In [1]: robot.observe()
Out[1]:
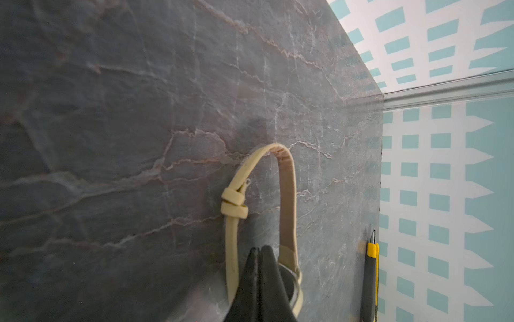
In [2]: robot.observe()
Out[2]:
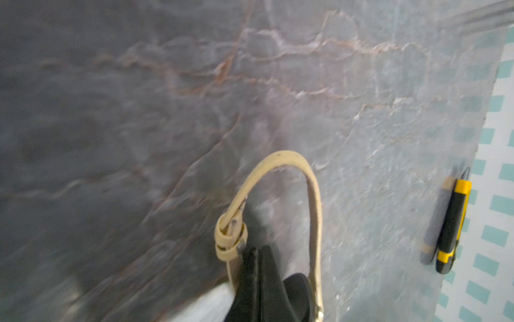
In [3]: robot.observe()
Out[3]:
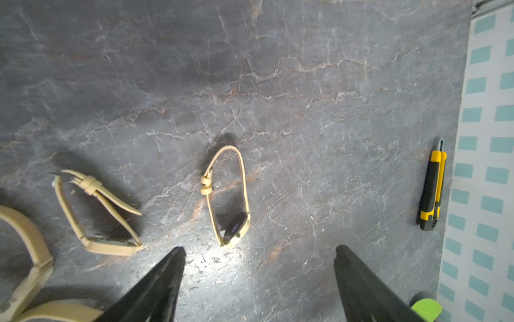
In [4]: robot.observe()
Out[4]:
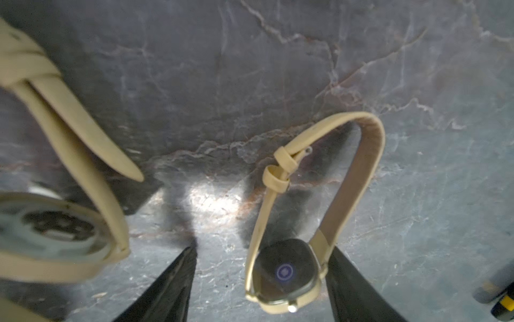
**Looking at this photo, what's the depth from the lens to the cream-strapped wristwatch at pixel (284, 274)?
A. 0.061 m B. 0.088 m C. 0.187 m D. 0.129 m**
B

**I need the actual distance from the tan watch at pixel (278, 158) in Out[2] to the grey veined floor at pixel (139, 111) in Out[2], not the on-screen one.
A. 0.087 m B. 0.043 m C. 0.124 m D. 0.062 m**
D

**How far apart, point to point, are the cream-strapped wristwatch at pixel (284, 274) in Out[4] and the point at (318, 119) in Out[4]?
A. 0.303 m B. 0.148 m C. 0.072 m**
C

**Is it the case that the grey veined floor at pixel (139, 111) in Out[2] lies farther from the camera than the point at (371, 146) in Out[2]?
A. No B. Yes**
A

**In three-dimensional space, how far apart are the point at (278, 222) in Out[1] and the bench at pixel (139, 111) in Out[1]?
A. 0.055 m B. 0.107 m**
B

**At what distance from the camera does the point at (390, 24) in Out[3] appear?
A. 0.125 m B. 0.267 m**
B

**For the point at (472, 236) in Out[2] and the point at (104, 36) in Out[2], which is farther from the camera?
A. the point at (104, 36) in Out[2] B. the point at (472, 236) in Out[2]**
B

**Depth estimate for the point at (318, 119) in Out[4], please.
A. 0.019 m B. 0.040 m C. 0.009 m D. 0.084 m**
D

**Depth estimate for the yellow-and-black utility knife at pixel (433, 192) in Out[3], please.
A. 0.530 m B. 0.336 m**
B

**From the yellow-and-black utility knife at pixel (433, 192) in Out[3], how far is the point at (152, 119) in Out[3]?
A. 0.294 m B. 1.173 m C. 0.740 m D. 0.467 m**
D

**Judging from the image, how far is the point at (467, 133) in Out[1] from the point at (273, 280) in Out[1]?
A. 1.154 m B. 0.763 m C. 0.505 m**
C

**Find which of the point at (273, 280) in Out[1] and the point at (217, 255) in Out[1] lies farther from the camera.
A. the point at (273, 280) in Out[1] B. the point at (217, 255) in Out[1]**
B

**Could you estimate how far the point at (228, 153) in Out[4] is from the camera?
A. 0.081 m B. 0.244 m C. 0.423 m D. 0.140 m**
A

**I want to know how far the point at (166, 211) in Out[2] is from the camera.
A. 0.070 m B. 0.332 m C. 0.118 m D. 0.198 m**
A

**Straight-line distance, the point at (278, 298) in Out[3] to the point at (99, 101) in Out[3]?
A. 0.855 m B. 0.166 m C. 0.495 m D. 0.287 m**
D

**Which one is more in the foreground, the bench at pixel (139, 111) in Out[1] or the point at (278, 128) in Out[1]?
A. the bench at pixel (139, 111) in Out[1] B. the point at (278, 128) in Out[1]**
A

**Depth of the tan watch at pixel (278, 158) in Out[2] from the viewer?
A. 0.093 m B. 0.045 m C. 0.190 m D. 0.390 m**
A

